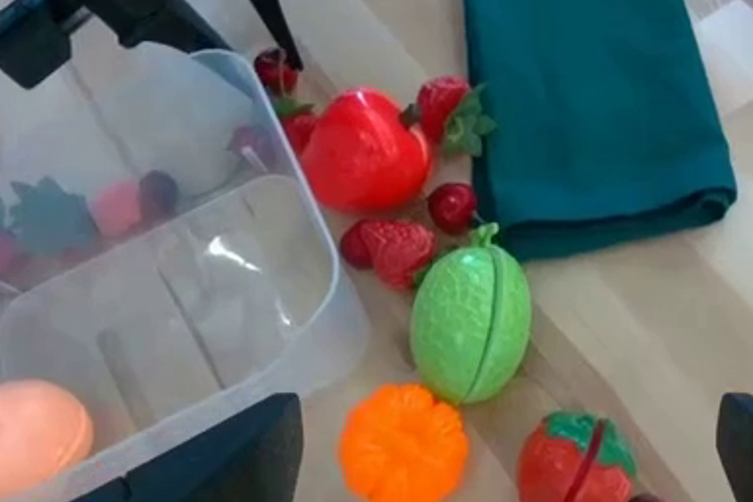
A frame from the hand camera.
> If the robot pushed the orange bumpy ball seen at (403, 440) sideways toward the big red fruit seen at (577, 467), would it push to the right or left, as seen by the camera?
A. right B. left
A.
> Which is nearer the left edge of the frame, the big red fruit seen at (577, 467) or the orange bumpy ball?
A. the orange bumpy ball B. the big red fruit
A.
